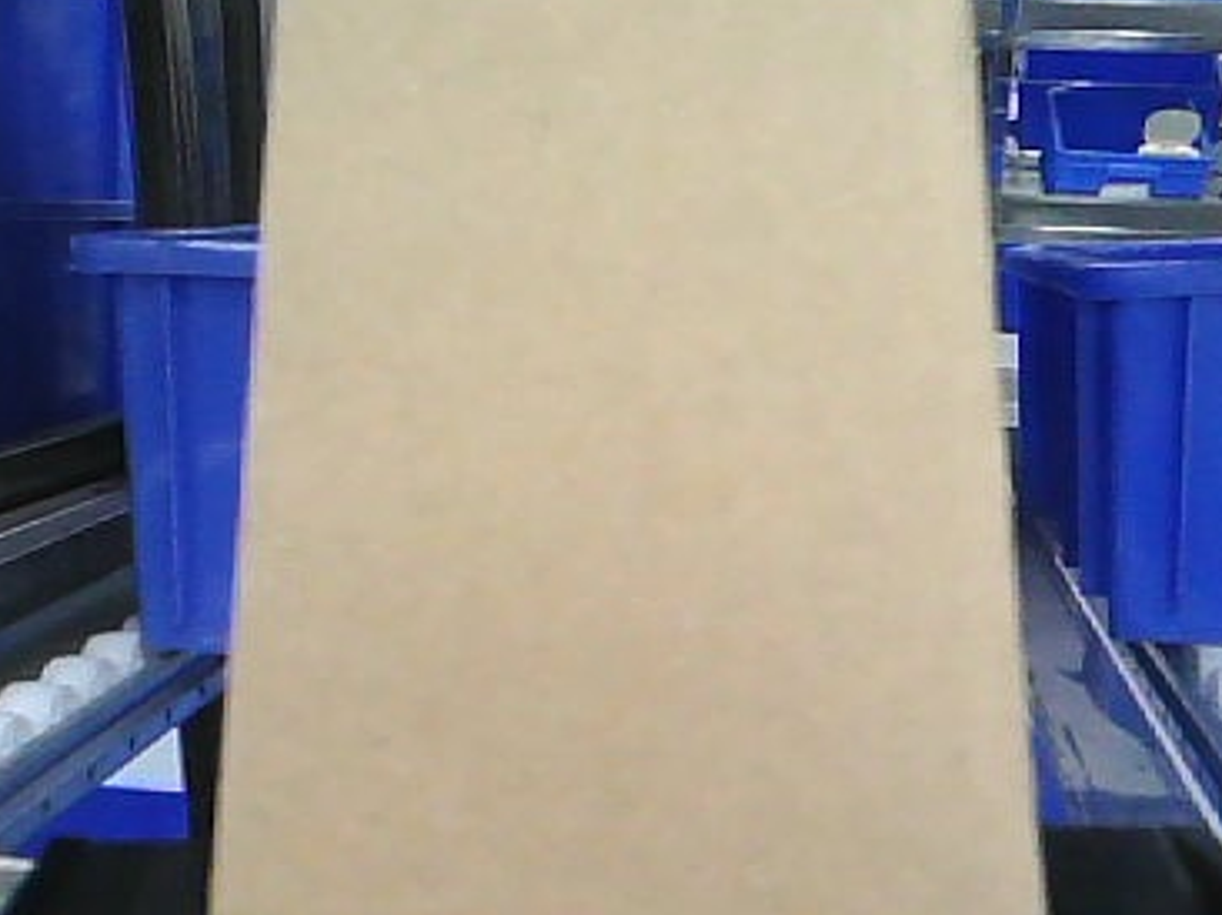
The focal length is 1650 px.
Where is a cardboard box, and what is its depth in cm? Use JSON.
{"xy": [622, 582], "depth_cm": 9.2}
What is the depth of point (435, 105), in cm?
9.8
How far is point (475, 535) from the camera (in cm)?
9.3
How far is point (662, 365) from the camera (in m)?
0.094
